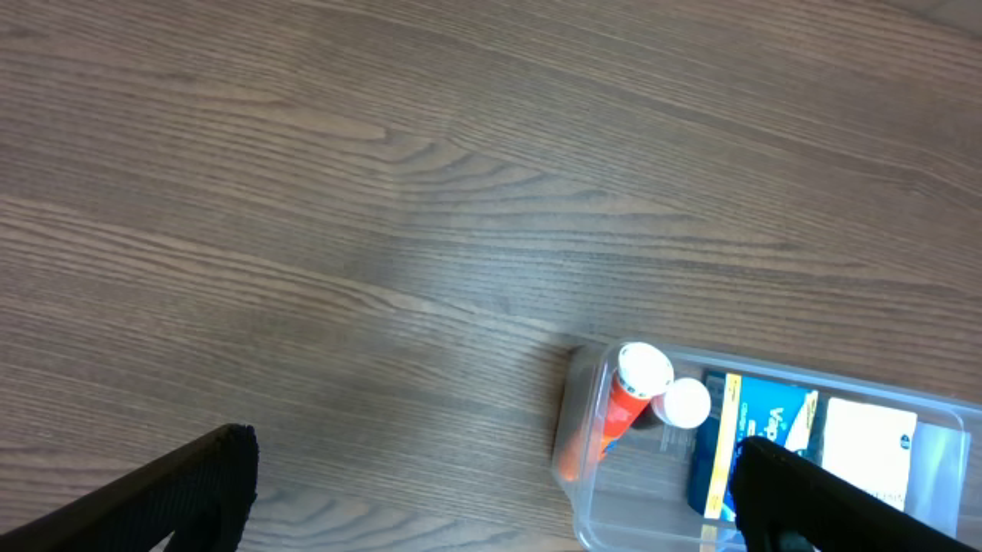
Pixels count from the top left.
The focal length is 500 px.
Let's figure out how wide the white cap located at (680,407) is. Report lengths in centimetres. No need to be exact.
3

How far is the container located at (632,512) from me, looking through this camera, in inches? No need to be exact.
16

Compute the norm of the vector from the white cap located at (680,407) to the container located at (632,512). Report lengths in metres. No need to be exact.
0.16

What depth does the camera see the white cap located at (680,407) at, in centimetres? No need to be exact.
29

